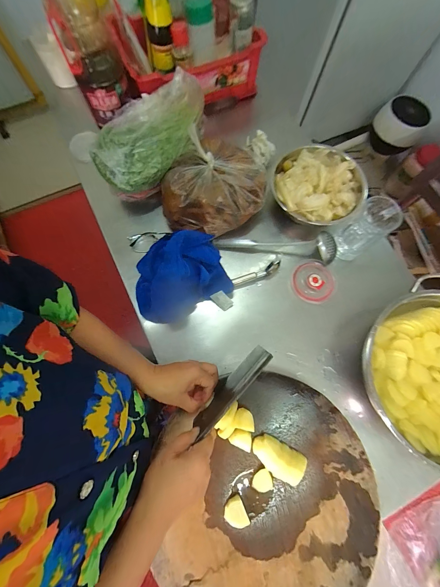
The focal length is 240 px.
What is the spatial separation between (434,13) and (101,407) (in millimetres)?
1764

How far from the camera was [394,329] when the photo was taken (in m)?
0.475

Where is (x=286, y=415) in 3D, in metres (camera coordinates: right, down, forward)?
(0.119, 0.219, 0.435)

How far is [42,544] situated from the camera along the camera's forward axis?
16.7 cm

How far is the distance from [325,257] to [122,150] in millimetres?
484

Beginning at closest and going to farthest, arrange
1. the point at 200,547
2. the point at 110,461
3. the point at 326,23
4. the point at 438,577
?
the point at 110,461 < the point at 200,547 < the point at 326,23 < the point at 438,577

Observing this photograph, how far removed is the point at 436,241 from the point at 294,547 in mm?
1435

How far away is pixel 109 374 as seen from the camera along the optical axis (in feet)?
0.911

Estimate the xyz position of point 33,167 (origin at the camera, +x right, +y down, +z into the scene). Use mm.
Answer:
(-1184, -799, 1543)

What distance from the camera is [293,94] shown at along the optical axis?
3.767ft

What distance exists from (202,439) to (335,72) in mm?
1542

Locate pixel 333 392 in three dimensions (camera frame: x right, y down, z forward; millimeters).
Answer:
(226, 198, 485)

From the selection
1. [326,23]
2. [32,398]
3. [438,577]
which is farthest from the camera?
[438,577]

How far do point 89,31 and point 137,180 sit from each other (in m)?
0.280

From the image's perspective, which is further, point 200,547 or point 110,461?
point 200,547

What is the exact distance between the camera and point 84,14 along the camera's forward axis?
0.439m

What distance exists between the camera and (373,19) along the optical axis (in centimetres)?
95.4

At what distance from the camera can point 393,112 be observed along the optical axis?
1289 millimetres

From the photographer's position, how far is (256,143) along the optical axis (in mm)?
583

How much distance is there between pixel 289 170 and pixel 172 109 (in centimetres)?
29.0

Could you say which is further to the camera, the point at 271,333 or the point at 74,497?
the point at 271,333

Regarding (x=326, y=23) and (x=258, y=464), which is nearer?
(x=258, y=464)

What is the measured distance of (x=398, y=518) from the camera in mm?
1111
